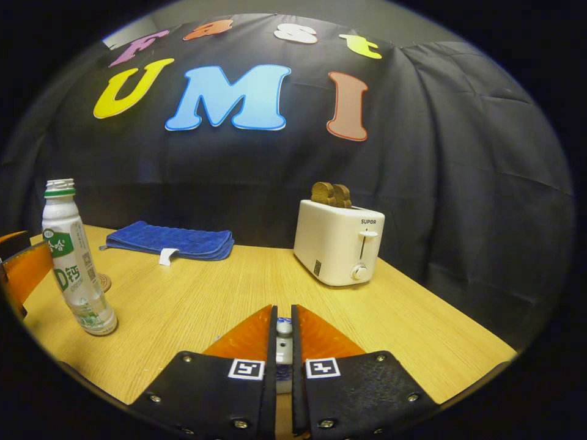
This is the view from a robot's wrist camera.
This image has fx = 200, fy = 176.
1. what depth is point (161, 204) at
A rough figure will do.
49 cm
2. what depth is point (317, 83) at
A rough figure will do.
49 cm
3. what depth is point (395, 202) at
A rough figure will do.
58 cm
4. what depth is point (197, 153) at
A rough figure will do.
46 cm
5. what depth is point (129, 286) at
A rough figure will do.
22 cm
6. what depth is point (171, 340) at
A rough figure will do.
15 cm
